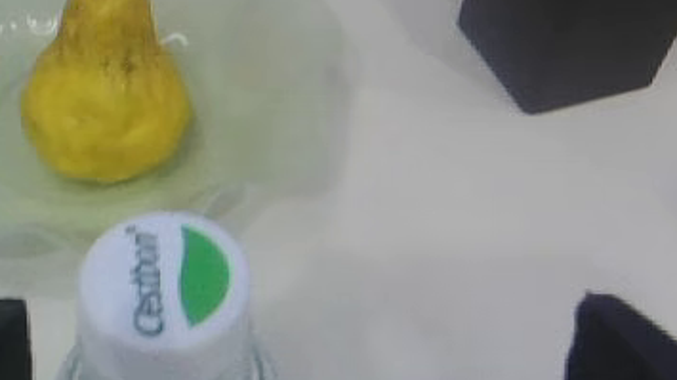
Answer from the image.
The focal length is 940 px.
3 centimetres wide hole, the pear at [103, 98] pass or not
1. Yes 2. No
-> 2. No
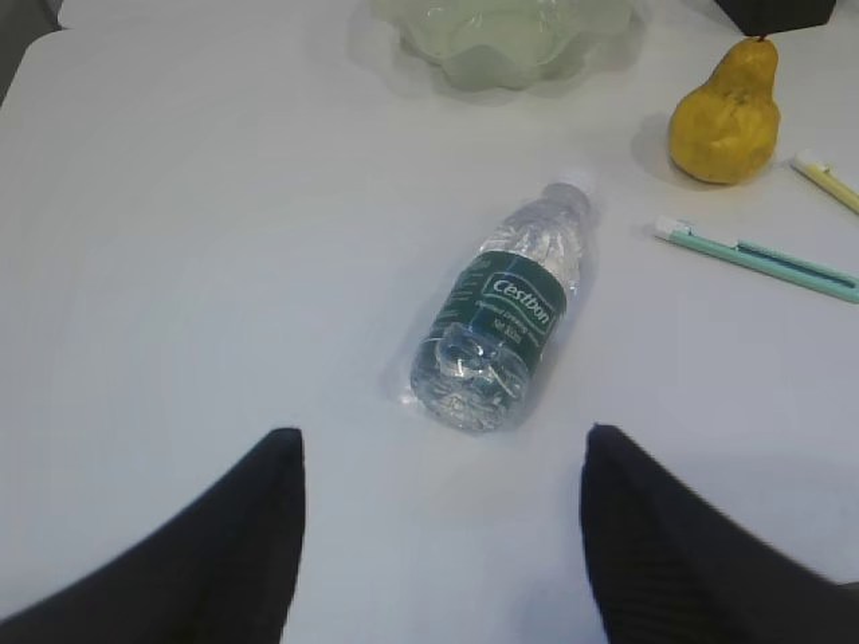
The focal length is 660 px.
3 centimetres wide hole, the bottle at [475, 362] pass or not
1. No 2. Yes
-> 1. No
